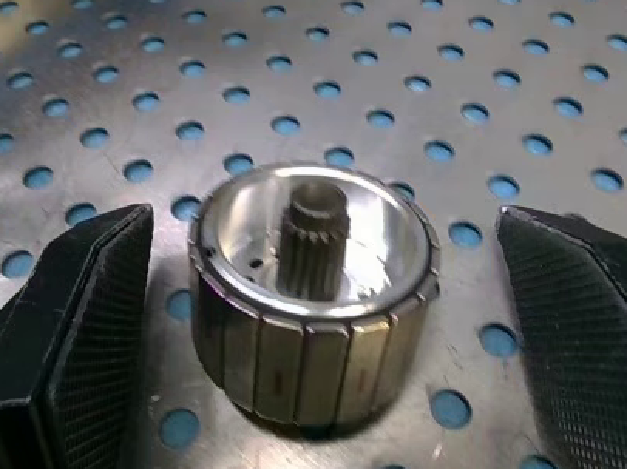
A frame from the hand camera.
1. Planning a pinch grasp on the metal roller: how wide is it?
about 3.2 cm
2. How far does the metal roller lie from the point of view of this shot?
about 8.3 cm
